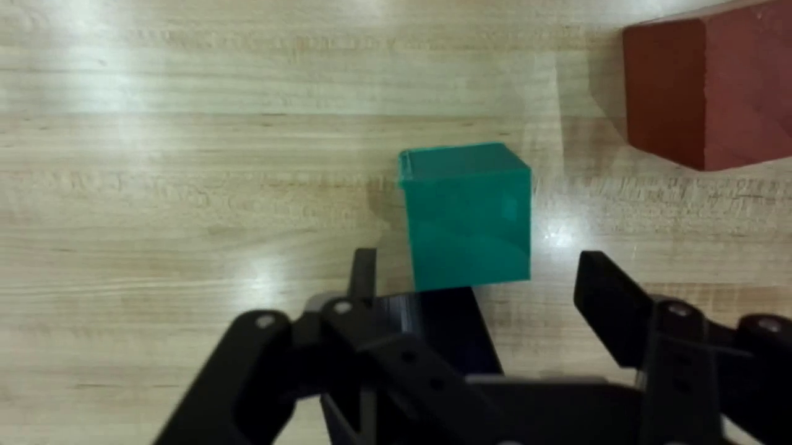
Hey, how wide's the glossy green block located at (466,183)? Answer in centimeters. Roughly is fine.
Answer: 4 cm
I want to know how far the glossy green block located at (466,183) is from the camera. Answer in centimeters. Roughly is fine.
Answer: 16 cm
